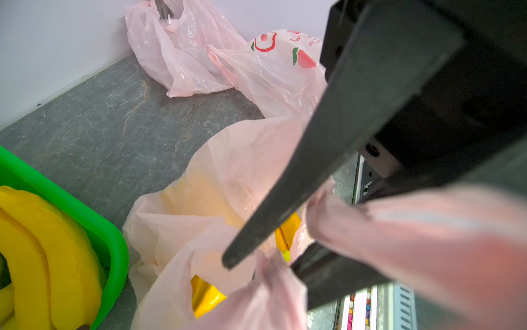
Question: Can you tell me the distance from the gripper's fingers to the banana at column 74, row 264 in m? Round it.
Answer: 0.23

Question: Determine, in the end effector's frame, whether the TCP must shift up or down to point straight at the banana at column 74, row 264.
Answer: down

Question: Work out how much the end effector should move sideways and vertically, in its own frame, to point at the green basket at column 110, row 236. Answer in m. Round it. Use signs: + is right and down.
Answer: (-0.19, 0.09)

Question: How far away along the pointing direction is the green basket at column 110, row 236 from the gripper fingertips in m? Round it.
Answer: 0.10

